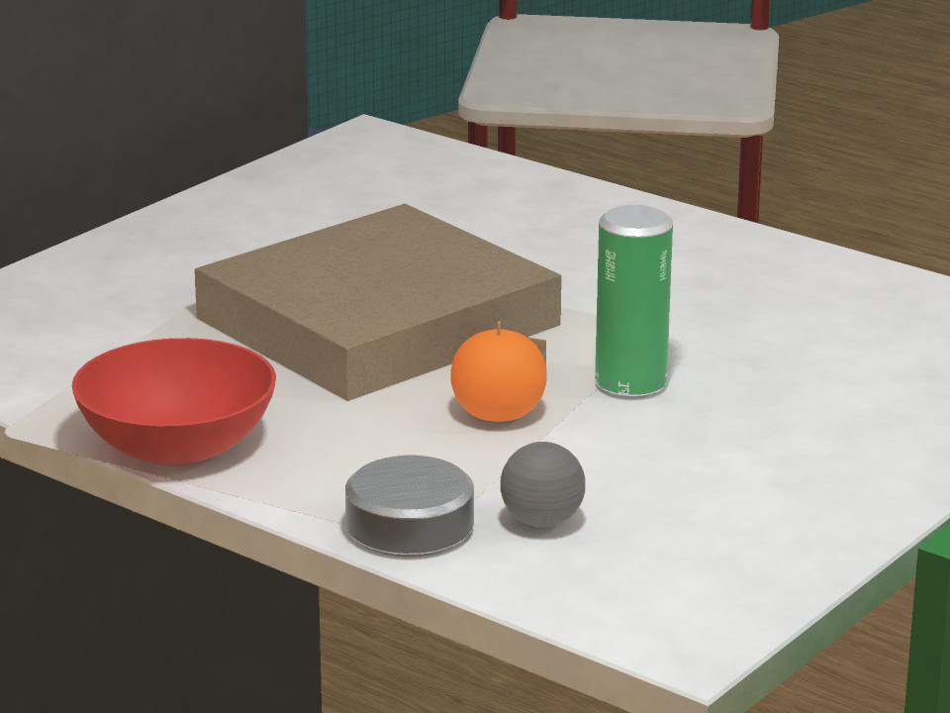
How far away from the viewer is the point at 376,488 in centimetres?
179.2

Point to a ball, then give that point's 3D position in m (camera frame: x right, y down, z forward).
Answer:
[542,484], at (0.044, 0.084, 1.784)

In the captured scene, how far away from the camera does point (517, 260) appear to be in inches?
83.29

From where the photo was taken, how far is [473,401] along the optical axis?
193.3 cm

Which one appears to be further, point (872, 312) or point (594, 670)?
point (872, 312)

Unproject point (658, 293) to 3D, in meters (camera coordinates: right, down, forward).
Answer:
(0.132, -0.045, 1.961)

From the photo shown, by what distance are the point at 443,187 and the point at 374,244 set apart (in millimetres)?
239

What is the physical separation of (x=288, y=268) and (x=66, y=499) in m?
0.47

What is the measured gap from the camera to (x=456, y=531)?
178.4 centimetres

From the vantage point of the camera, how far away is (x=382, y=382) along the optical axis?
200.5cm

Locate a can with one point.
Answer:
(410, 505)

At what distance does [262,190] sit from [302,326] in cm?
38.0

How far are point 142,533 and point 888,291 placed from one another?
2.567ft

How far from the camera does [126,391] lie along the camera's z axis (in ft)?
6.40

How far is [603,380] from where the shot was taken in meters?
2.00

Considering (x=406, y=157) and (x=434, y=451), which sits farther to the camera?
(x=406, y=157)

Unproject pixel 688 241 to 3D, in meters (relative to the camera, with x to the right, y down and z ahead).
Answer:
(0.177, -0.096, 2.264)

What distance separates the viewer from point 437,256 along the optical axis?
6.962 feet

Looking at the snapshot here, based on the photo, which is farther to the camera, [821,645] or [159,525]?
[159,525]
